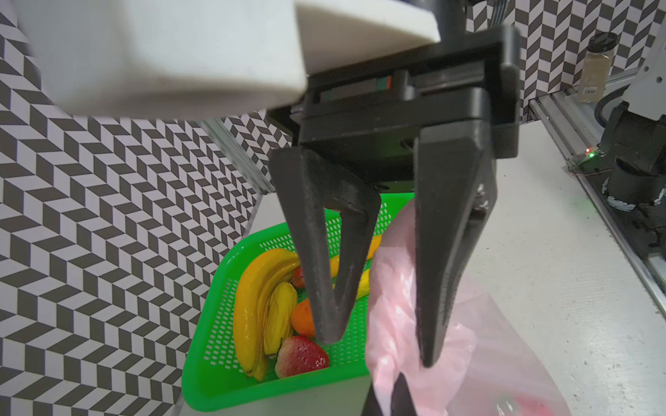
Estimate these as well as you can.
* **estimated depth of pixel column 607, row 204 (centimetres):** 35.4
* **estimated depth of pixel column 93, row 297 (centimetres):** 45.5
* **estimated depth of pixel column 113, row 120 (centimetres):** 53.8
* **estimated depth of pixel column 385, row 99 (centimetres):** 9.5
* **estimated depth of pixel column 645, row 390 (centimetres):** 22.7
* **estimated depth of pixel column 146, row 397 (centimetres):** 47.4
